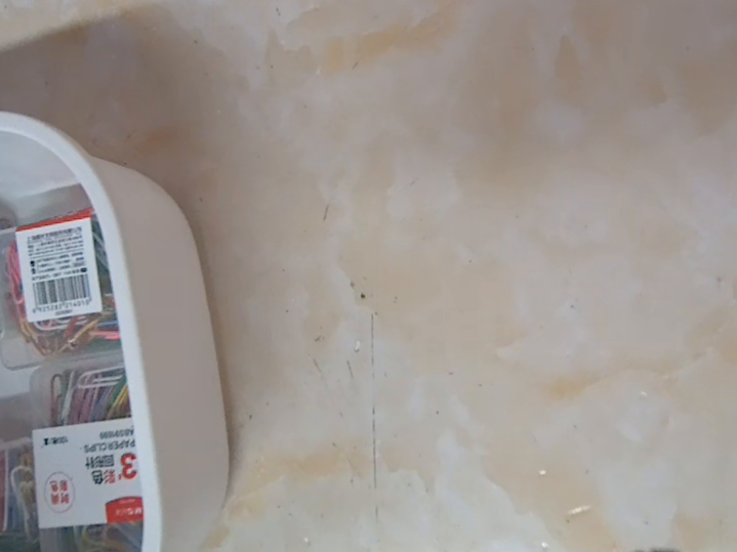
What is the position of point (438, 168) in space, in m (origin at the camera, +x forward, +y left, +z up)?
(0.248, -0.026, 0.037)

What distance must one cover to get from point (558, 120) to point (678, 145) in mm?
41

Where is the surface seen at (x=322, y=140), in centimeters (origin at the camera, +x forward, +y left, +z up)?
(26.1, 1.6, 4.9)

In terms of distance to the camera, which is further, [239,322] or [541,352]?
[239,322]

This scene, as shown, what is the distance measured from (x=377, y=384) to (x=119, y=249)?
9.9 centimetres

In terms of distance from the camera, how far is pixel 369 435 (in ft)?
0.843

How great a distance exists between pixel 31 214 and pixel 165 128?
6.8cm

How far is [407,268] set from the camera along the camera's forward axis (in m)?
0.252

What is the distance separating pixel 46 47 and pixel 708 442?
296mm

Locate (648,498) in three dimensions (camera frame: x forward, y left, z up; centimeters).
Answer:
(22.9, -9.4, -6.9)

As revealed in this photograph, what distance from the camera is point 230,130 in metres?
0.272

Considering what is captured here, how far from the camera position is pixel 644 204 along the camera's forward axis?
0.227m

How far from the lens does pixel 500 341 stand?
24.2 centimetres

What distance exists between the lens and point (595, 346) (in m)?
0.233

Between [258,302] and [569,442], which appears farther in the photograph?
[258,302]

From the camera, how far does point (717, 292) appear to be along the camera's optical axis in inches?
8.69

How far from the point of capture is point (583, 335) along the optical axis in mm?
234

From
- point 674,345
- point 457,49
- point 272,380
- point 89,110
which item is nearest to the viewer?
point 674,345

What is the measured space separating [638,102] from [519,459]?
12.2 cm

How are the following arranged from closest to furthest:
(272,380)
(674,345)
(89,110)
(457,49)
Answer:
(674,345)
(457,49)
(272,380)
(89,110)

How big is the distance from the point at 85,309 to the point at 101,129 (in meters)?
0.074

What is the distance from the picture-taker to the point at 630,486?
0.230m

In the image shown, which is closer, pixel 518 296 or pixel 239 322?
pixel 518 296
